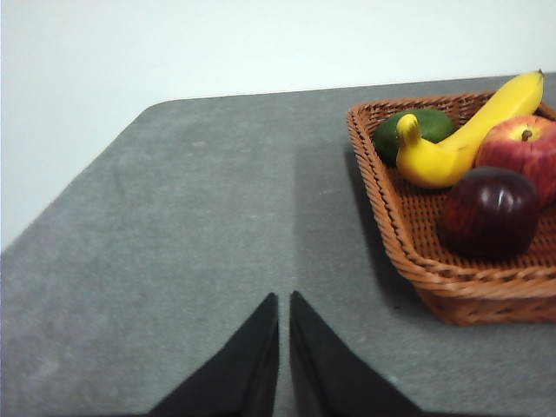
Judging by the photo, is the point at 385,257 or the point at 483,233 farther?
the point at 385,257

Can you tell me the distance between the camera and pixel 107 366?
24.9 centimetres

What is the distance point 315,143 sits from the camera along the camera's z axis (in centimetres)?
51.1

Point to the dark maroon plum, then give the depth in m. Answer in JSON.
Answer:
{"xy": [490, 214], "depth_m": 0.262}

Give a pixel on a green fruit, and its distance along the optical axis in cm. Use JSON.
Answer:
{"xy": [433, 124], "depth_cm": 38.9}

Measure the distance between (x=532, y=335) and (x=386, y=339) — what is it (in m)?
0.09

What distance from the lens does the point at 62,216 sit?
405mm

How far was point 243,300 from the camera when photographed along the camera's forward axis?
288 millimetres

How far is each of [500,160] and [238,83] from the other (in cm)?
50.3

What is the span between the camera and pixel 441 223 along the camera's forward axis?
301 millimetres

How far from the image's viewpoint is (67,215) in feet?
1.34

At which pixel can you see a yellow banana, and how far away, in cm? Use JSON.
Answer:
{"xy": [466, 140], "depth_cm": 35.6}

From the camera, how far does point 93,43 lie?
2.188 ft

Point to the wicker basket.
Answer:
[408,227]

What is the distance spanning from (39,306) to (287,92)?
21.23 inches

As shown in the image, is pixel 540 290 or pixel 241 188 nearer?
pixel 540 290

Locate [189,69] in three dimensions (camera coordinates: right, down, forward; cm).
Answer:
(-16.5, -24.4, 68.9)

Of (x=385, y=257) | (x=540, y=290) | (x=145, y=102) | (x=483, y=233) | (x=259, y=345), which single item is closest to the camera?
(x=259, y=345)

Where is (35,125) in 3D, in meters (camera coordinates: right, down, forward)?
(-0.464, -0.156, 0.738)

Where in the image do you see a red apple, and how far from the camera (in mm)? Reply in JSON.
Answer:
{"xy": [521, 147], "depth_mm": 300}

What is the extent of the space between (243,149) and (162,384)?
0.33 meters

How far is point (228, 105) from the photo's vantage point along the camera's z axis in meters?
0.68
